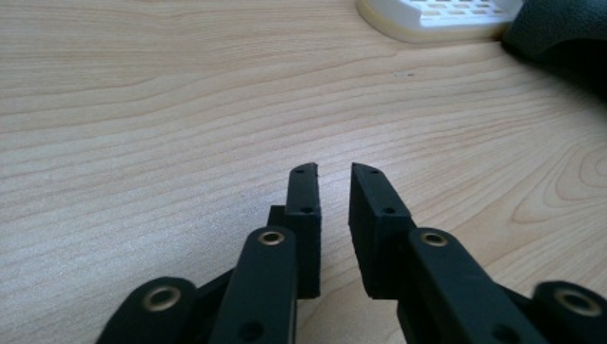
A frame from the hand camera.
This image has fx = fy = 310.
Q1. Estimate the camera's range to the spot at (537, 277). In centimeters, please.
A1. Roughly 14.3 cm from the viewpoint.

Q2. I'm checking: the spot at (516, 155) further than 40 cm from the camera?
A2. no

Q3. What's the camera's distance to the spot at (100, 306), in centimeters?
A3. I'd estimate 9.3 cm.

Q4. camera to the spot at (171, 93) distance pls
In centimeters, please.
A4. Estimated at 14.5 cm.

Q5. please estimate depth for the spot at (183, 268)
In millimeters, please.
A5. Roughly 105 mm.

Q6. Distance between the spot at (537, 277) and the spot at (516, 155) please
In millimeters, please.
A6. Around 78 mm.

